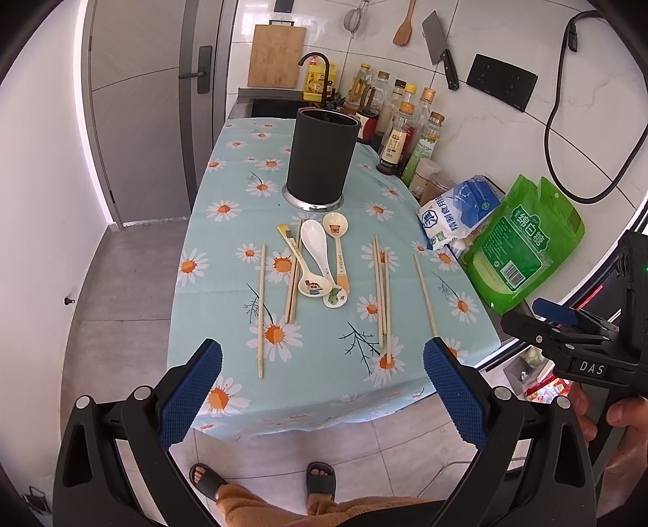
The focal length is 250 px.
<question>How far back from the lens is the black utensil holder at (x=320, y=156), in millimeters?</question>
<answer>364mm.</answer>
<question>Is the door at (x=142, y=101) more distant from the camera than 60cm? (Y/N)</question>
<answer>Y.</answer>
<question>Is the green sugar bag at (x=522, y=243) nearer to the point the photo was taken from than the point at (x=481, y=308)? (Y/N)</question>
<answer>Y.</answer>
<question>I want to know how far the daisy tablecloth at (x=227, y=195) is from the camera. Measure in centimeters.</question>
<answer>42cm, roughly.</answer>
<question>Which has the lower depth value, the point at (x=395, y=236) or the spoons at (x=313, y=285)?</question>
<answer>That's the spoons at (x=313, y=285).</answer>
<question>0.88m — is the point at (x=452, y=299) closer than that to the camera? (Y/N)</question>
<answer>Y.</answer>
